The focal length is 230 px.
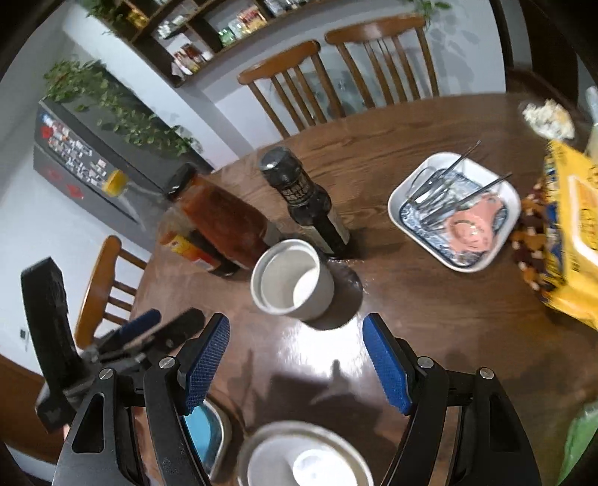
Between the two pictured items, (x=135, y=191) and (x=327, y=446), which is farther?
(x=135, y=191)

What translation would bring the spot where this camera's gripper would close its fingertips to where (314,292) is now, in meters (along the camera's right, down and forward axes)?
(0.016, -0.001, 0.092)

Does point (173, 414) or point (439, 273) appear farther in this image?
point (439, 273)

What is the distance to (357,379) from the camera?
0.703 ft

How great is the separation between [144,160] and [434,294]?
1.45 m

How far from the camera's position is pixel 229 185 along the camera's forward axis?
0.54 metres

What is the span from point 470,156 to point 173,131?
1.52 m

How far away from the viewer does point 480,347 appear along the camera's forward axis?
0.16 meters

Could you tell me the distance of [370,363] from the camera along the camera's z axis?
0.22 meters

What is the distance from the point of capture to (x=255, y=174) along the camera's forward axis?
504 millimetres

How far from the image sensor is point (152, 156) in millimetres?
1077

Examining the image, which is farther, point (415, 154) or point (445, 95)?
point (445, 95)

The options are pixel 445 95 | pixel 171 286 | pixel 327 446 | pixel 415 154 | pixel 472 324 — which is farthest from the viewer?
pixel 445 95

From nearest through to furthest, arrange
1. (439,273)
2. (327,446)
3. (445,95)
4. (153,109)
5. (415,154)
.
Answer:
1. (327,446)
2. (439,273)
3. (415,154)
4. (445,95)
5. (153,109)

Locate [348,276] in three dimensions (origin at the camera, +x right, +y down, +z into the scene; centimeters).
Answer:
(6.3, 2.6, 27.7)

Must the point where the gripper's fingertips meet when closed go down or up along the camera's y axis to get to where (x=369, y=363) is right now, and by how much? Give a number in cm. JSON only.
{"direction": "down", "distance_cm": 7.8}

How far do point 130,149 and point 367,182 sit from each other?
1.30 m

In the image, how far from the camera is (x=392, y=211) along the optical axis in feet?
0.87

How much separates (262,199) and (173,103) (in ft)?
3.75

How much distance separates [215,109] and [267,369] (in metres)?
1.48

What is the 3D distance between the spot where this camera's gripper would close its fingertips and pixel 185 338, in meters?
0.09

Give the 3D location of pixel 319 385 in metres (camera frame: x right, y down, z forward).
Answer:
(0.025, 0.147, 0.231)

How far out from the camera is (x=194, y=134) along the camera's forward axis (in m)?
1.20

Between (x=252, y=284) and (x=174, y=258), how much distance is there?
0.38 meters

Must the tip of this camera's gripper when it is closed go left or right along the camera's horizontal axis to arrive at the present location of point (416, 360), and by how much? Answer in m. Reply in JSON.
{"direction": "right", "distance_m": 0.047}

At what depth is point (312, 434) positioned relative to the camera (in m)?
0.16

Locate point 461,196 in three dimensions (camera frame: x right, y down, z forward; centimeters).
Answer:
(19.7, -7.1, 21.9)
